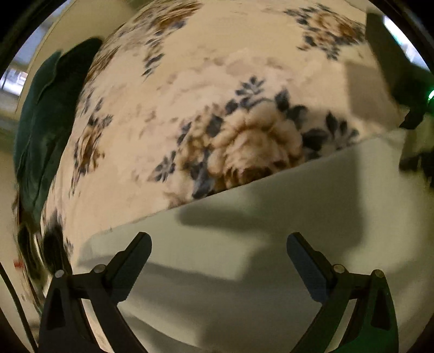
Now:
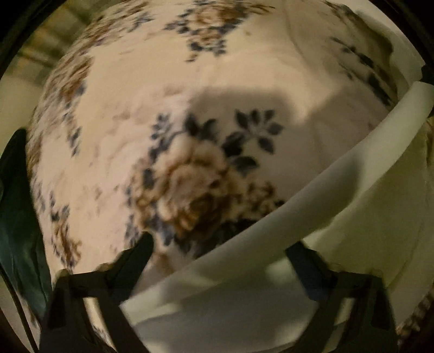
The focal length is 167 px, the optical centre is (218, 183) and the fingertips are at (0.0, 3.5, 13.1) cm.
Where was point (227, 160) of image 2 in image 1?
[302, 149]
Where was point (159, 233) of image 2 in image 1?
[196, 181]
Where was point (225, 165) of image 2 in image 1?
[298, 152]
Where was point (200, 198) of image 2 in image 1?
[259, 169]
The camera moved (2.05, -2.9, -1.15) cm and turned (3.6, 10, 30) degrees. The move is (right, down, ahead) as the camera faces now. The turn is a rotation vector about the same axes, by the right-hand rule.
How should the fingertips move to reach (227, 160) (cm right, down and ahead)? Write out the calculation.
In image 1: (302, 149)
Lens distortion: too large to triangulate
Depth: about 16.2 cm
Right of the camera = (x - centre x) * depth / focal length = (227 - 218) * 16.2 / 167 = 0.9 cm
Down from the camera = (y - centre y) * depth / focal length = (160 - 183) * 16.2 / 167 = -2.2 cm
Offset = (right, down, depth) - fingertips = (0.9, -2.2, 16.2) - (0.0, 3.5, 13.1) = (0.9, -5.7, 3.1) cm
Between the fingers? no
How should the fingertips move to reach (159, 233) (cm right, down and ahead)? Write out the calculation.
In image 1: (196, 181)
Lens distortion: too large to triangulate
Depth: about 17.7 cm
Right of the camera: about -6.8 cm
Down from the camera: about 5.6 cm
Offset = (right, down, depth) - fingertips = (-6.8, 5.6, 17.7) - (0.0, 3.5, 13.1) = (-6.8, 2.1, 4.6) cm
Between the fingers? no
